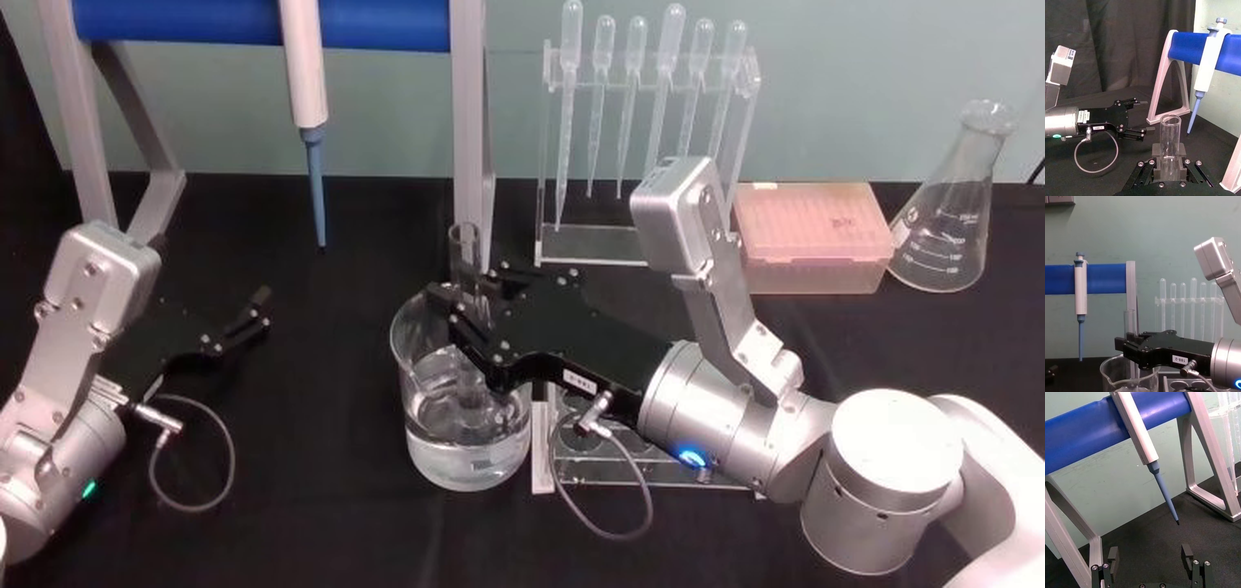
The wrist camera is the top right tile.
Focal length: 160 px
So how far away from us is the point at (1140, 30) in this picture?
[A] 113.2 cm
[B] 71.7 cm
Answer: [B] 71.7 cm
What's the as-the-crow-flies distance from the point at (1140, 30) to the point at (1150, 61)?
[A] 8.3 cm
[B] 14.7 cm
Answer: [B] 14.7 cm
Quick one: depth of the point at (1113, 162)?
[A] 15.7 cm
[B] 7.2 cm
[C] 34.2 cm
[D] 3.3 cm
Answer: [C] 34.2 cm
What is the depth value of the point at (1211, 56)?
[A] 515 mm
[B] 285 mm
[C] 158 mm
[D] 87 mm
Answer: [B] 285 mm
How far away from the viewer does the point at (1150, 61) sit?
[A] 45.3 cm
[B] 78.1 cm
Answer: [B] 78.1 cm
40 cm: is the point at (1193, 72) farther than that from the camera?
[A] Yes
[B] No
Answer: [A] Yes
